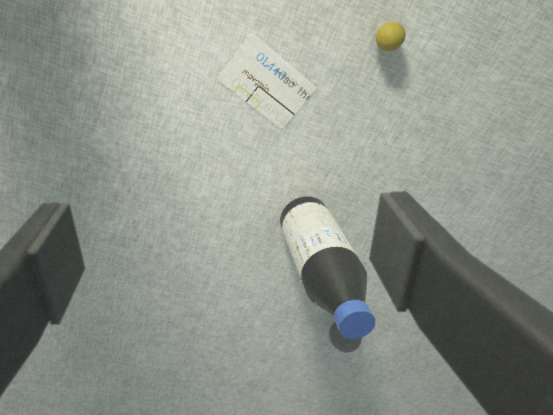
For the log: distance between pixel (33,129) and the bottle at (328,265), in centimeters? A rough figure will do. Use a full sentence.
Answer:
A string stretched from pixel (33,129) to the bottle at (328,265) would measure 31 centimeters.
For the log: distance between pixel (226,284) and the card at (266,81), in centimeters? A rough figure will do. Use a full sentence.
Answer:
A string stretched from pixel (226,284) to the card at (266,81) would measure 25 centimeters.
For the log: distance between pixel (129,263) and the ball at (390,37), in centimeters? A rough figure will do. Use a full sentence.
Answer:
A string stretched from pixel (129,263) to the ball at (390,37) would measure 37 centimeters.
